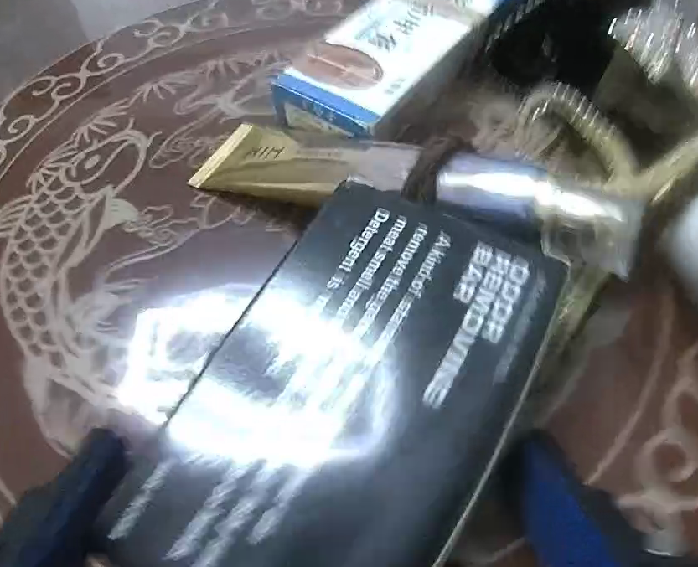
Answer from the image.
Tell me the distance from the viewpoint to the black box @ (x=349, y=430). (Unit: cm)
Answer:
10.0 centimetres
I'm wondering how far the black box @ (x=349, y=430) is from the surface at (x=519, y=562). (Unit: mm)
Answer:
64 millimetres
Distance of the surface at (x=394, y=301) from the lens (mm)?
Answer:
115 millimetres
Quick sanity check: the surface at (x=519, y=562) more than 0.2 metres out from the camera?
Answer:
no
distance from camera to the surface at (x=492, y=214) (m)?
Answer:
0.141 metres
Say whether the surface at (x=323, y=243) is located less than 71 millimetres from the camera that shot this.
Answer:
no
